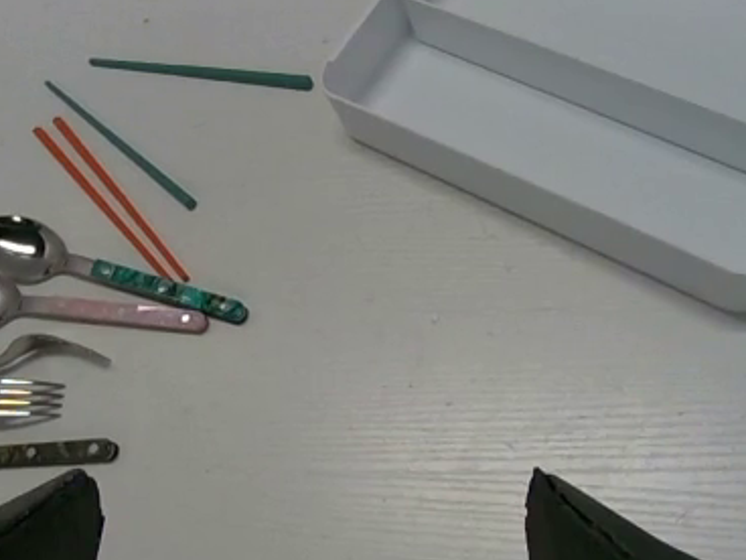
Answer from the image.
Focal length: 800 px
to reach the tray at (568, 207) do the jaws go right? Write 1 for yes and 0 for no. 1
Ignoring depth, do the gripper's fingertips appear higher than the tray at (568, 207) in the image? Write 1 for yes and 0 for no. 0
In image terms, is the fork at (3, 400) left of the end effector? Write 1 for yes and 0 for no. 1
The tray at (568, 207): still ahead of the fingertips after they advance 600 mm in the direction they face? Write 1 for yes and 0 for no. 0
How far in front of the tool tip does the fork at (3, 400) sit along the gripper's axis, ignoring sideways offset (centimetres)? 23.6 cm
